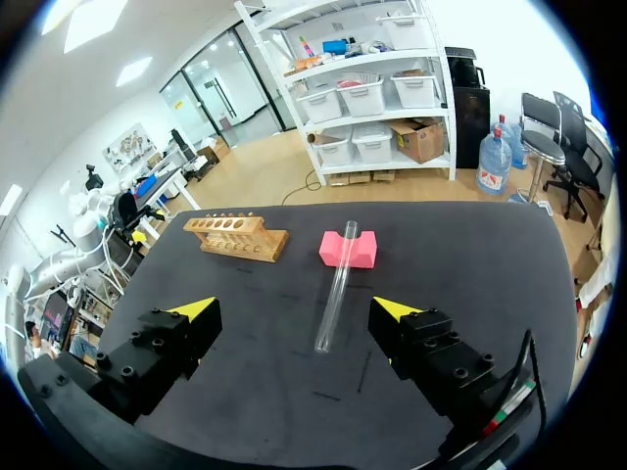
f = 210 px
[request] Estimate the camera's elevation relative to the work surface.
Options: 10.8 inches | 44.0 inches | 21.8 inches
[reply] 10.8 inches
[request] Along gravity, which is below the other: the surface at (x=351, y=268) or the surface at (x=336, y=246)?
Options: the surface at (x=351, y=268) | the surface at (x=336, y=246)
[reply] the surface at (x=351, y=268)
